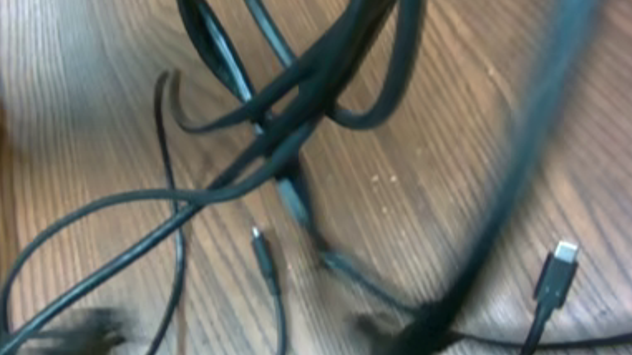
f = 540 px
point (x=463, y=269) vs point (x=384, y=43), which is further away
=> point (x=384, y=43)
point (x=0, y=145) vs point (x=377, y=150), which is further away
=> point (x=0, y=145)
Point (x=332, y=243) — depth?
=> 32 cm
Give the depth of point (x=607, y=20) relative to the camera.
=> 33 cm
Give me the range from the camera to point (x=533, y=259).
=> 30 cm
